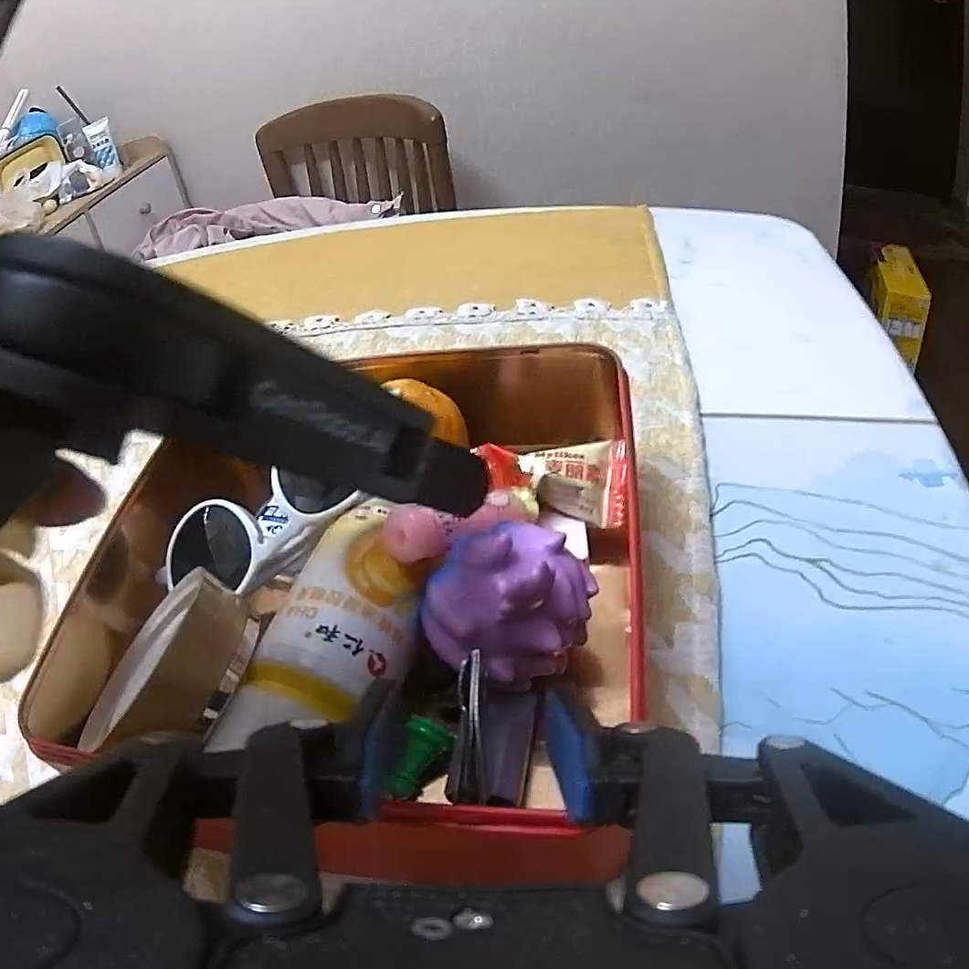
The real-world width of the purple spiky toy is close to 0.048 metres.
